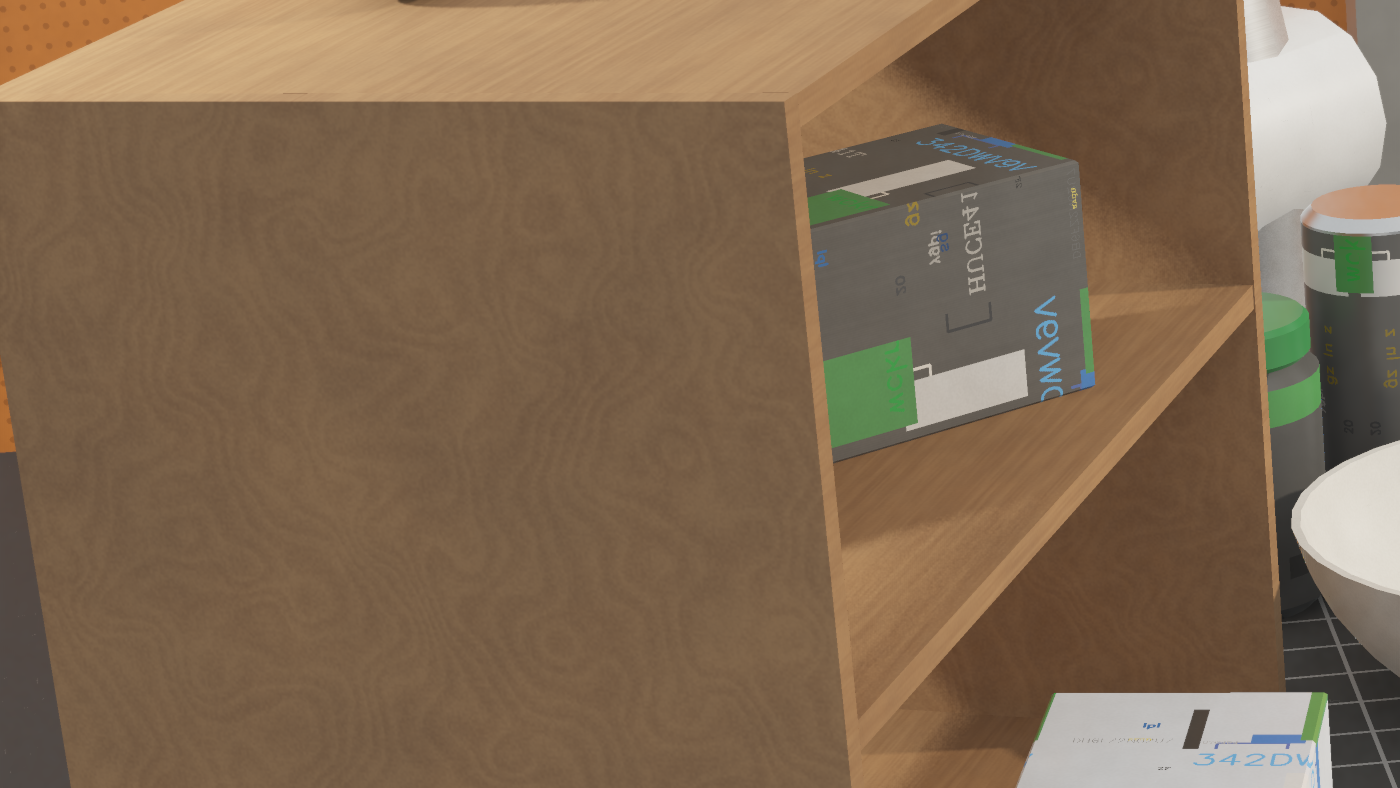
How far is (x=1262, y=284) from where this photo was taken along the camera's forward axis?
1552mm

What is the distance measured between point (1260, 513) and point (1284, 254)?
1.041ft

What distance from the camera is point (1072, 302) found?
113.8cm

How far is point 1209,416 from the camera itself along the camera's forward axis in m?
1.250

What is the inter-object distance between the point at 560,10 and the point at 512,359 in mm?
113

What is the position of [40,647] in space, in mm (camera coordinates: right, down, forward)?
(-599, 230, 3582)

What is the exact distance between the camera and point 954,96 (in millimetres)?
1249

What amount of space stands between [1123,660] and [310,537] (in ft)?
1.332

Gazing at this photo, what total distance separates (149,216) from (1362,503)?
0.545 m

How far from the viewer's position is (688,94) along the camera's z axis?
890 millimetres

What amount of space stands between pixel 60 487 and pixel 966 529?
238mm

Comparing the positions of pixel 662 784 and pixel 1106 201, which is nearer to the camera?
pixel 662 784

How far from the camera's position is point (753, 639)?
922 mm

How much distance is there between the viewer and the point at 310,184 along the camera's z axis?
0.929 metres

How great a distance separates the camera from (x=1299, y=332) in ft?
4.481

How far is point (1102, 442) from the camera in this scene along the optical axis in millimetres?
1101

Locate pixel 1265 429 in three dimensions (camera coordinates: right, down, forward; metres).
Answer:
(0.179, 0.011, 1.247)

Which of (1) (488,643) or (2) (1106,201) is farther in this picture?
(2) (1106,201)

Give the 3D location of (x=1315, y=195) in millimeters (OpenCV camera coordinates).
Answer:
(242, -78, 1553)

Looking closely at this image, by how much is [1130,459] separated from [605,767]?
36.1 centimetres
